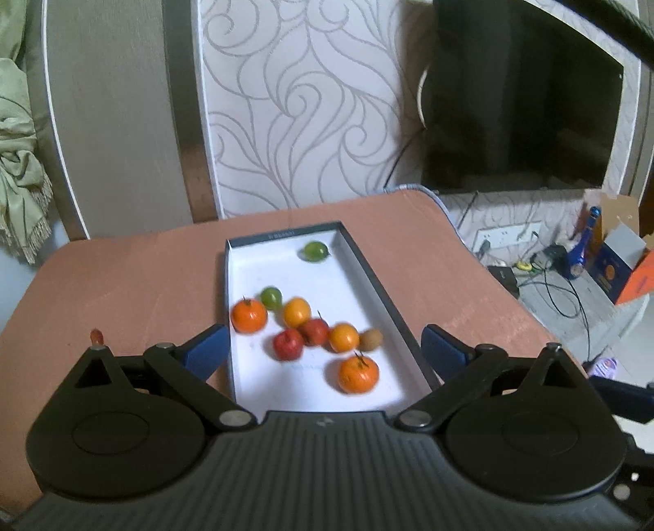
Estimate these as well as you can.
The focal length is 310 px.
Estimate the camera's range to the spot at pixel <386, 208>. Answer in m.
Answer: 0.593 metres
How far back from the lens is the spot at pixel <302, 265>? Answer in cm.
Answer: 43.6 centimetres
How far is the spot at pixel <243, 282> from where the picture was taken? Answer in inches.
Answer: 15.9 inches
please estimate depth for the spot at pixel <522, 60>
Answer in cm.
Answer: 50.0 centimetres
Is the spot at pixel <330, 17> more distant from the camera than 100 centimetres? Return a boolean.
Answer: false
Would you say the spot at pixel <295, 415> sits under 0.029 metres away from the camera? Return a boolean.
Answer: false
